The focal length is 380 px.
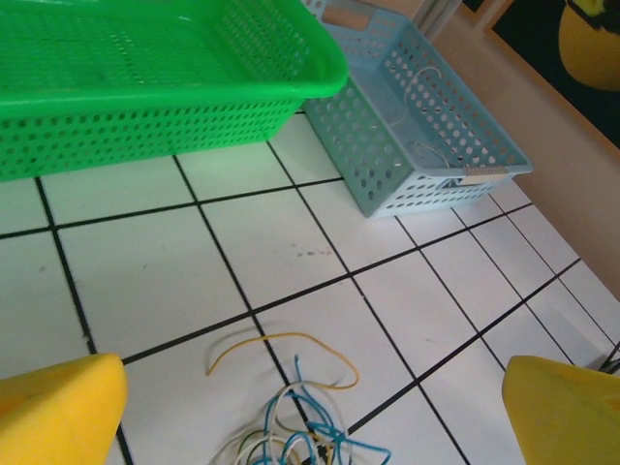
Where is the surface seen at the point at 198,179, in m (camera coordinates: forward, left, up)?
(0.320, 0.092, 0.046)

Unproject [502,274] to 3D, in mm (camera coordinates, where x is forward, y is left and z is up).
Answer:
(432, -220, -45)

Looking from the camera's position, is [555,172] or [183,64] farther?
[555,172]

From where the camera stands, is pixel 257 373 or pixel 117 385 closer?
pixel 117 385

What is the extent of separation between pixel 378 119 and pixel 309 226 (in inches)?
4.48

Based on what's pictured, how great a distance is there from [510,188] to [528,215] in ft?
0.162

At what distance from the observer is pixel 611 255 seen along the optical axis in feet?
1.829

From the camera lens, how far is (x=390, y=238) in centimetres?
38.4

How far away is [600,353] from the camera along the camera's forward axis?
0.427 m

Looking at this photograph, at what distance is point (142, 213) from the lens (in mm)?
280

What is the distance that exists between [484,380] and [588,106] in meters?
0.461

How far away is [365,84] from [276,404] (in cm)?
45.1

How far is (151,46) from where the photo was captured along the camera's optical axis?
0.384 m

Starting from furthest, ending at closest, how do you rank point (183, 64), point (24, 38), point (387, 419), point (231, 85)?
point (183, 64) → point (24, 38) → point (387, 419) → point (231, 85)

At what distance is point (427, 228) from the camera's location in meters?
0.420

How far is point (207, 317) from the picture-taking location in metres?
0.257

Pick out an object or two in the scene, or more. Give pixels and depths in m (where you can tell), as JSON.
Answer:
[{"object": "thin pale wire", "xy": [426, 68]}, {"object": "blue basket", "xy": [455, 170], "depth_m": 0.343}, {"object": "cables", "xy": [291, 431]}]

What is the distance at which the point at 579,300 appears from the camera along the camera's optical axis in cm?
47.2
